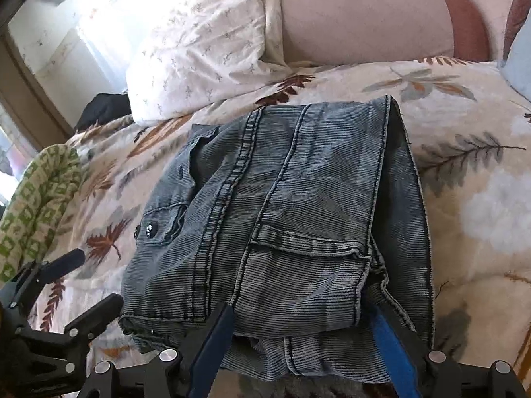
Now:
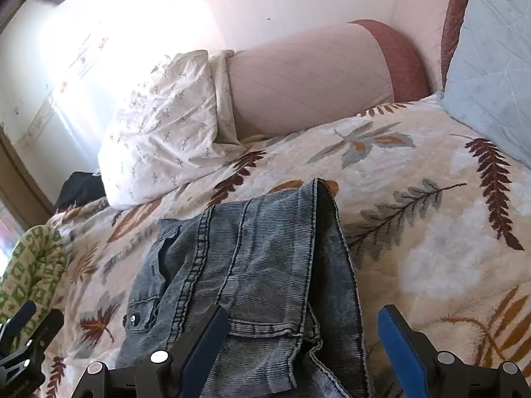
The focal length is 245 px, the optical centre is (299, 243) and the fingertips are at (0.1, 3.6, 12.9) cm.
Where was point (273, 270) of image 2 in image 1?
[335, 180]
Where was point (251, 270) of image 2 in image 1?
[309, 176]
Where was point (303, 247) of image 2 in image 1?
[371, 160]
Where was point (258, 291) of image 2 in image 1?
[317, 199]
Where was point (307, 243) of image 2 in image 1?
[375, 157]
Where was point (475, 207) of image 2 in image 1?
out of view
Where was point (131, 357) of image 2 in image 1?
[145, 276]
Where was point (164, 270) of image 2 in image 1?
[196, 171]
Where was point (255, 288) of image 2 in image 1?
[314, 197]
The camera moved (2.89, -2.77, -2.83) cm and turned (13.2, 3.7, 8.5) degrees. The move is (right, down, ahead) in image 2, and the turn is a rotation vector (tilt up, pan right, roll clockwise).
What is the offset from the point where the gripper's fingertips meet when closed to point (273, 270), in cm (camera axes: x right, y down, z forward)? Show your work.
In image 1: (335, 180)
Lens distortion: small
Without the rotation = (335, 180) rotated by (-13.2, -3.7, -8.5) degrees = (313, 235)
Shift in x = 313 - 273 = 40 px
Pixels from centre = 313 - 299 = 14 px
Depth = (focal length × move right - pixels from centre × move ahead) / shift = (245 × 2.89 - 14 × (-2.83)) / 40 = (708.05 - (-39.62)) / 40 = 747.67 / 40 = 18.7 cm
Right of the camera = (x - centre x) × depth / focal length = (273 - 299) × 18.7 / 245 = -2.0 cm
Down from the camera = (y - centre y) × depth / focal length = (270 - 243) × 18.7 / 245 = 2.1 cm
From the fingertips = (right, down, depth) - fingertips = (-2.0, 2.1, 18.7) - (0.1, 3.6, 12.9) = (-2.1, -1.5, 5.8) cm
Would closing now pinch that exact spot? no
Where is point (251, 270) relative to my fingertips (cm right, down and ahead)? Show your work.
In image 1: (309, 176)
Lens distortion: small
Without the rotation = (309, 176) rotated by (-13.2, -3.7, -8.5) degrees = (288, 234)
Shift in x = 288 - 251 = 37 px
Pixels from centre = 288 - 299 = -11 px
Depth = (focal length × move right - pixels from centre × move ahead) / shift = (245 × 2.89 - (-11) × (-2.83)) / 37 = (708.05 - 31.13) / 37 = 676.92 / 37 = 18.3 cm
Right of the camera = (x - centre x) × depth / focal length = (251 - 299) × 18.3 / 245 = -3.6 cm
Down from the camera = (y - centre y) × depth / focal length = (270 - 243) × 18.3 / 245 = 2.0 cm
From the fingertips = (right, down, depth) - fingertips = (-3.6, 2.0, 18.3) - (0.1, 3.6, 12.9) = (-3.7, -1.6, 5.4) cm
Would closing now pinch that exact spot? no
